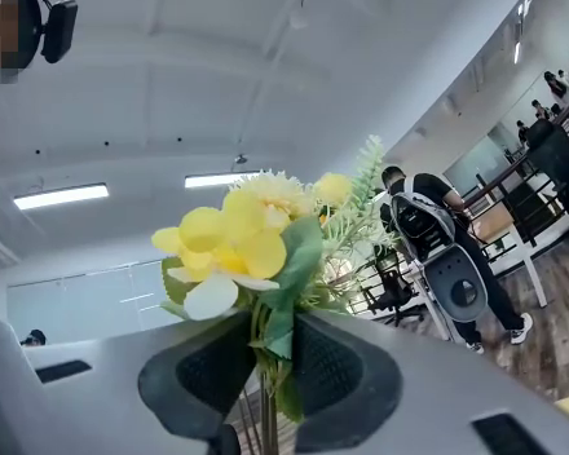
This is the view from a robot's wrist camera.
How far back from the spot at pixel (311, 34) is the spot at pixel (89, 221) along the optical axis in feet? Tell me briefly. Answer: Approximately 2.0 feet.
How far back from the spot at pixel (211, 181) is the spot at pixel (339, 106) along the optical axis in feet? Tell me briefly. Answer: Approximately 1.8 feet.
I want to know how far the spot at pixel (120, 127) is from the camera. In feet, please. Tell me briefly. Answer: 6.8 feet from the camera.
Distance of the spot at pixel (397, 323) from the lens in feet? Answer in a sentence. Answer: It's about 8.1 feet away.
